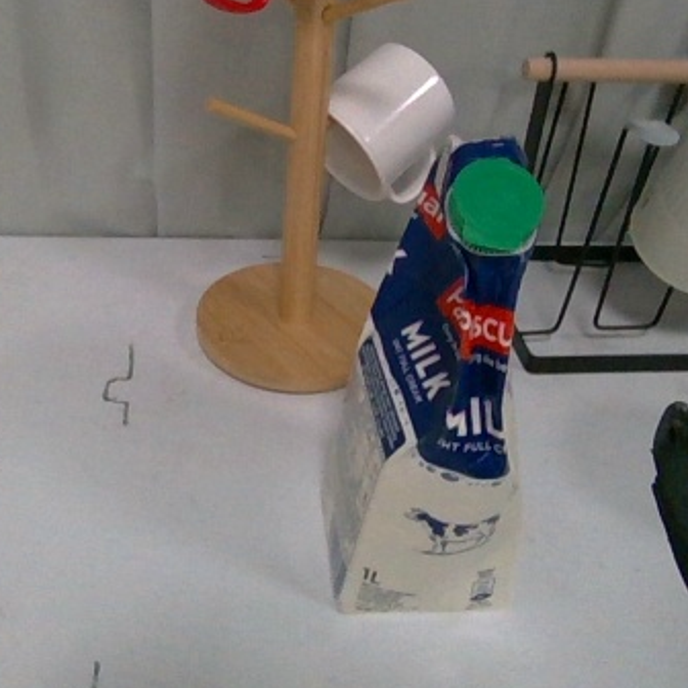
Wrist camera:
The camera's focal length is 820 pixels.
If the photo were rotated a quarter turn clockwise, would the green cap at (498, 199) end up nearer the bottom or top? bottom
If an ultrasonic sensor beside the lens pinged both, which echo would return first: the small white cup at (392, 103) or the green cap at (498, 199)? the green cap
